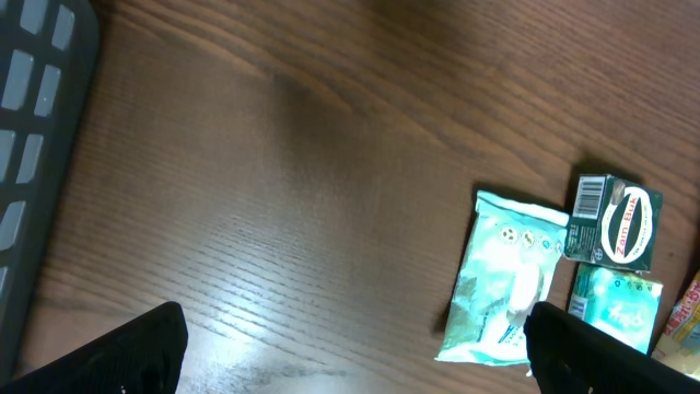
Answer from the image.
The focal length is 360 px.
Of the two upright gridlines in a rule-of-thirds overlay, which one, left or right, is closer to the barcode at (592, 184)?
right
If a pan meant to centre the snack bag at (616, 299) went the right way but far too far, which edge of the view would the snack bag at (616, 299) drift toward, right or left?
left
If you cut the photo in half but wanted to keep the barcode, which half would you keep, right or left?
right
